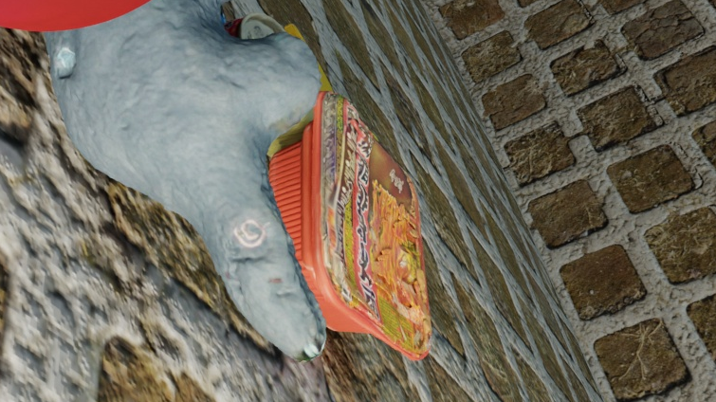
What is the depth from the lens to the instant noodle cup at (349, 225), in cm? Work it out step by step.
Opposite edges: (320, 91), (421, 359)
Physical size parallel to the image plane ≈ 21.8 cm
Apparent size = √((421 - 320)² + (359 - 91)²) = 286 px
Focal length ≈ 870 px
Depth = focal length · physical size / apparent size = 870 · 21.8 / 286 = 66.3 cm
